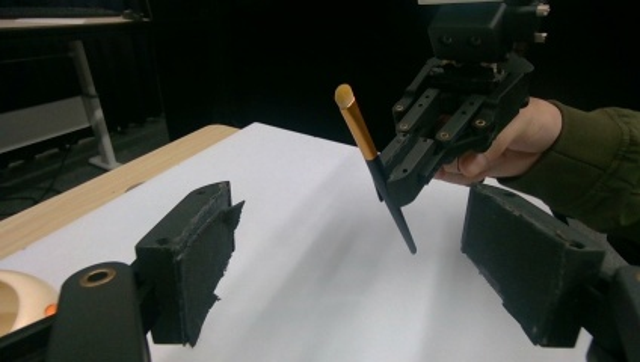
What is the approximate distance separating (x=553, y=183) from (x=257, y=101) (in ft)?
4.668

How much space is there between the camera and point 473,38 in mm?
197

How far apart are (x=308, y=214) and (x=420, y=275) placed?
143mm

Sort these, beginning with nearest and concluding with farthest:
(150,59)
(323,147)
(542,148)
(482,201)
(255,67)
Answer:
(482,201)
(542,148)
(323,147)
(255,67)
(150,59)

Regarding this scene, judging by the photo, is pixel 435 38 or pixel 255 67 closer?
pixel 435 38

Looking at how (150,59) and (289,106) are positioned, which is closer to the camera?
(289,106)

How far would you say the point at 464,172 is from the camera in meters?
0.216

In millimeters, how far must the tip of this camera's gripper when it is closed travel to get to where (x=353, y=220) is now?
279

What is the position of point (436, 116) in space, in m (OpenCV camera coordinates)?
(0.082, -0.045, 0.229)

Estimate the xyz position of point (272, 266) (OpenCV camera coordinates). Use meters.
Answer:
(-0.046, 0.083, 0.319)

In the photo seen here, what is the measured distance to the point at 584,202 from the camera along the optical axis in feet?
0.865

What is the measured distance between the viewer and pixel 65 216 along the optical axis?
1.291 feet

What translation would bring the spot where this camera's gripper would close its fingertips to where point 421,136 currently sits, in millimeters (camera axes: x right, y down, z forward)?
(57, -37, 101)

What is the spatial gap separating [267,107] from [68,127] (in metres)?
0.957

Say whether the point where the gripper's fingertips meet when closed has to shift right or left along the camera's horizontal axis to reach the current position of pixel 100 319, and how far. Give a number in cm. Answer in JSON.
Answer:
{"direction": "left", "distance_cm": 4.5}

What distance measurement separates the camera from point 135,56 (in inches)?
79.99

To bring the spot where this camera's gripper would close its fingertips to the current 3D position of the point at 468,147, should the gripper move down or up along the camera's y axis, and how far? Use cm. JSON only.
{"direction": "up", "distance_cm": 2.8}

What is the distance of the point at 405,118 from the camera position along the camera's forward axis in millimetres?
215

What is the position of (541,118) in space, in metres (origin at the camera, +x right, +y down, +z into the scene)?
(0.159, -0.045, 0.235)

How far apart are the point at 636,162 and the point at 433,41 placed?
0.180m

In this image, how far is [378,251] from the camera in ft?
1.139

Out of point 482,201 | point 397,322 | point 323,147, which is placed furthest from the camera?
point 323,147

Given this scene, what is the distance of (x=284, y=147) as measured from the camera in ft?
1.780

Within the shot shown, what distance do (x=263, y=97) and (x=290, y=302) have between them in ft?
4.431

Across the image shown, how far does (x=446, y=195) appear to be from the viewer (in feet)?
1.465

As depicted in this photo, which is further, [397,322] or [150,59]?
[150,59]

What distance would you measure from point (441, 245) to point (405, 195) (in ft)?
0.677
